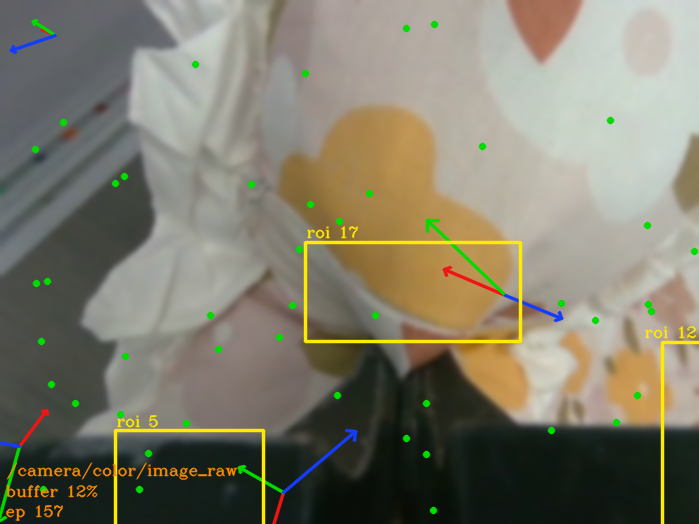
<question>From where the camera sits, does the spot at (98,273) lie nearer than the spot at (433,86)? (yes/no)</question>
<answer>no</answer>
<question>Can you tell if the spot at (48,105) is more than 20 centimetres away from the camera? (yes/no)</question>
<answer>yes</answer>
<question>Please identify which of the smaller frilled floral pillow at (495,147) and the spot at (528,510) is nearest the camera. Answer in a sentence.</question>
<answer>Of the two, the smaller frilled floral pillow at (495,147) and the spot at (528,510), the one nearest the camera is the spot at (528,510).</answer>
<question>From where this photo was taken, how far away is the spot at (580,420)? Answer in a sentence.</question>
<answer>The camera sees the spot at (580,420) at a depth of 47.3 centimetres.</answer>
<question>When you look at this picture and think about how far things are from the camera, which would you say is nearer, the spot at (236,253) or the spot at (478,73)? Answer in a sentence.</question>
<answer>Measured from the camera, the closer of the spot at (236,253) and the spot at (478,73) is the spot at (478,73).</answer>
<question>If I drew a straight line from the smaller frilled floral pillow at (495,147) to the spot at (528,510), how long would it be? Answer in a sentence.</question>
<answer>The smaller frilled floral pillow at (495,147) and the spot at (528,510) are 7.7 centimetres apart.</answer>
